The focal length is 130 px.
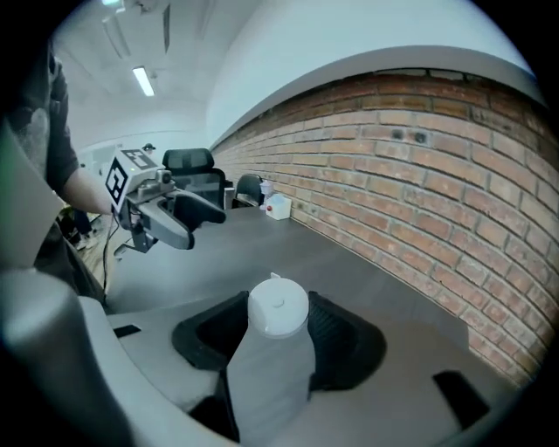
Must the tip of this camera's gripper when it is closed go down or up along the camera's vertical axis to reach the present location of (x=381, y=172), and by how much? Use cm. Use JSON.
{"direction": "up", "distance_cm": 22.5}

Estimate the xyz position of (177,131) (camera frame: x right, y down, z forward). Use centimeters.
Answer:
(-273.3, -247.6, 257.4)

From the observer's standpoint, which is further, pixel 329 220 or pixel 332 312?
pixel 329 220

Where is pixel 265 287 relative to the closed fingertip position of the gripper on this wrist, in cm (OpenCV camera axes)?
(-0.6, 0.0, -0.3)

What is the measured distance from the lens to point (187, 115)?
2.531m

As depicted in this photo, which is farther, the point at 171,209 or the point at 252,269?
the point at 252,269

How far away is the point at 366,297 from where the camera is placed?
29.3 cm

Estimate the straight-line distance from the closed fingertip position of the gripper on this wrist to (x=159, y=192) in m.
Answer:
0.226

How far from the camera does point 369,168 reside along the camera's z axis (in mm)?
390

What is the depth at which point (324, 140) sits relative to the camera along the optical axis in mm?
519

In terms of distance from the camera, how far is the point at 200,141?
3.040 metres

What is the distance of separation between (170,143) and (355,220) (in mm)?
4399

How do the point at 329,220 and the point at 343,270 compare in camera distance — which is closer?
the point at 343,270

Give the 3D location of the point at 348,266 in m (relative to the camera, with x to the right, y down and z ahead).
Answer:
(0.231, 0.146, 0.410)

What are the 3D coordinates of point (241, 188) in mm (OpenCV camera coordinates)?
(-369, -343, 1216)

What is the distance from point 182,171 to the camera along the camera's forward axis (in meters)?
0.774

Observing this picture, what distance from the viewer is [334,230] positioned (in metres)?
0.557

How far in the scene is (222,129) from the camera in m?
1.421

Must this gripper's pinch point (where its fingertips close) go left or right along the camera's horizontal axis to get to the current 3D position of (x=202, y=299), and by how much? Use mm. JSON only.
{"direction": "left", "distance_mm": 173}

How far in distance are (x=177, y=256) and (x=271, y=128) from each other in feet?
3.115

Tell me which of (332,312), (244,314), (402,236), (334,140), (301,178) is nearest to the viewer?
(332,312)

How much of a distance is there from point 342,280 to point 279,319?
1.116 ft

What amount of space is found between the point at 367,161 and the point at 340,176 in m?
0.122

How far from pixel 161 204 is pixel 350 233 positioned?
574 millimetres

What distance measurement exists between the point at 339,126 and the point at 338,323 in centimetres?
63.3

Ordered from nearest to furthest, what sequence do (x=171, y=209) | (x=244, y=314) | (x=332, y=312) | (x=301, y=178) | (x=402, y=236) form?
(x=332, y=312)
(x=244, y=314)
(x=171, y=209)
(x=402, y=236)
(x=301, y=178)

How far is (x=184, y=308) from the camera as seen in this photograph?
224mm
